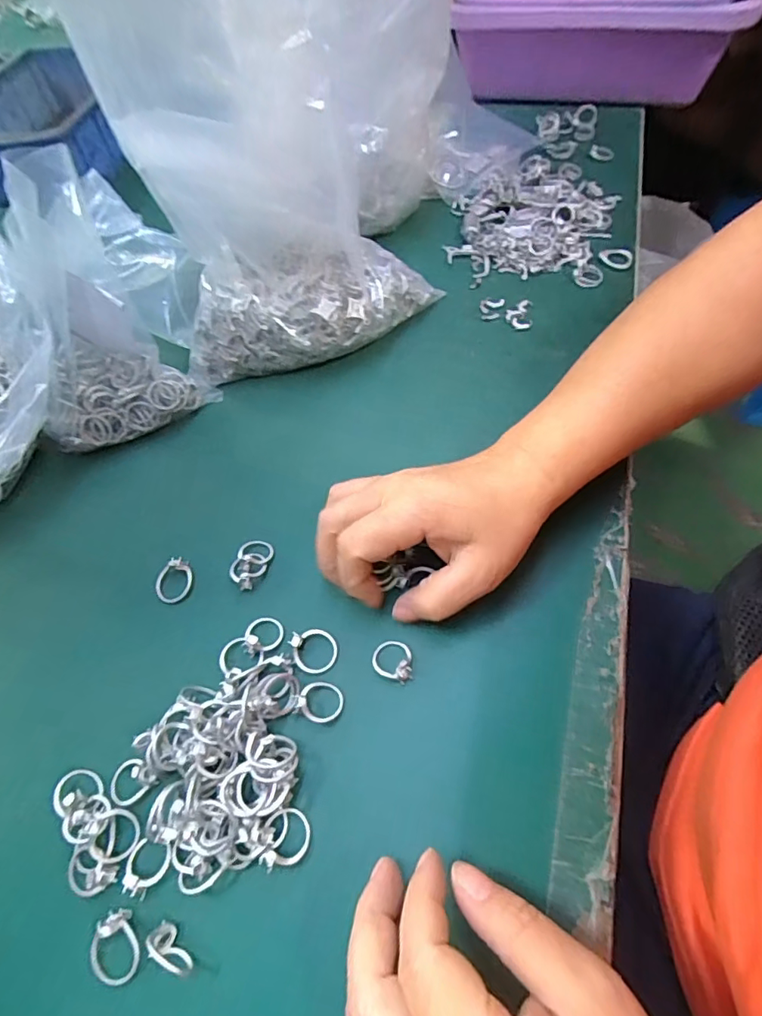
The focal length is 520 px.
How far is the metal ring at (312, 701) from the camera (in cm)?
26.1
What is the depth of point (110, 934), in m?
0.209
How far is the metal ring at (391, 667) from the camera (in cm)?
26.9
